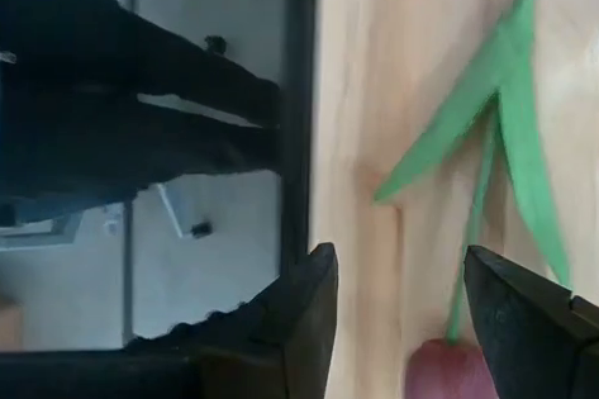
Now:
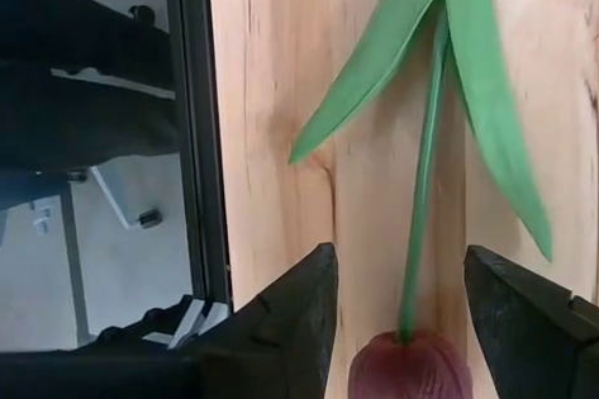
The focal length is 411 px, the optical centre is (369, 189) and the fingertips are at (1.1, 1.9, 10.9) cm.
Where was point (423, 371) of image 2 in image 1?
[464, 369]
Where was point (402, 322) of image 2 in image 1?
[448, 331]
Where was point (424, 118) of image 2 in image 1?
[477, 176]
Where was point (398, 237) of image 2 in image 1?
[450, 266]
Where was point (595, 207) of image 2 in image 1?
out of view
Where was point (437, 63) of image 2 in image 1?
[489, 141]
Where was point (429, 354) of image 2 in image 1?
[470, 355]
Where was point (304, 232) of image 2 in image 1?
[374, 258]
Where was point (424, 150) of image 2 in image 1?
[476, 202]
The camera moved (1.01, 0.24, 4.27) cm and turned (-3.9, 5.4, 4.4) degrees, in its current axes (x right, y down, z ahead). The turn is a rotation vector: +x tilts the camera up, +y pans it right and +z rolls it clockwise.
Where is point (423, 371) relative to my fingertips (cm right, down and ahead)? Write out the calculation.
Same point in image 1: (464, 369)
Lens distortion: small
Without the rotation = (464, 369) rotated by (3.9, -5.4, -4.4) degrees = (434, 328)
Parallax in y = 328 - 371 = -43 px
Pixels from centre = 328 - 189 = 139 px
Depth = (focal length * move down - pixels from centre * move ahead) / parallax = (411 * 0.24 - 139 * 4.27) / (-43) = (98.64 - 593.53) / (-43) = -494.89 / (-43) = 11.5 cm
Right of the camera = (x - centre x) * depth / focal length = (423 - 369) * 11.5 / 411 = 1.5 cm
Down from the camera = (y - centre y) * depth / focal length = (371 - 189) * 11.5 / 411 = 5.1 cm
Offset = (right, down, depth) - fingertips = (1.5, 5.1, 11.5) - (1.1, 1.9, 10.9) = (0.4, 3.2, 0.6) cm
Would the fingertips close on that exact spot? no
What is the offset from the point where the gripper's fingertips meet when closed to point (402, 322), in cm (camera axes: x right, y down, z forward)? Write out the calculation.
Same point in image 1: (448, 331)
Lens distortion: small
Without the rotation = (448, 331) rotated by (3.9, -5.4, -4.4) degrees = (416, 294)
Parallax in y = 294 - 322 = -28 px
Pixels from centre = 294 - 189 = 105 px
Depth = (focal length * move down - pixels from centre * move ahead) / parallax = (411 * 0.24 - 105 * 4.27) / (-28) = (98.64 - 448.35) / (-28) = -349.71 / (-28) = 12.5 cm
Right of the camera = (x - centre x) * depth / focal length = (402 - 369) * 12.5 / 411 = 1.0 cm
Down from the camera = (y - centre y) * depth / focal length = (322 - 189) * 12.5 / 411 = 4.0 cm
Offset = (right, down, depth) - fingertips = (1.0, 4.0, 12.5) - (1.1, 1.9, 10.9) = (-0.1, 2.1, 1.6) cm
Would the fingertips close on that exact spot? no
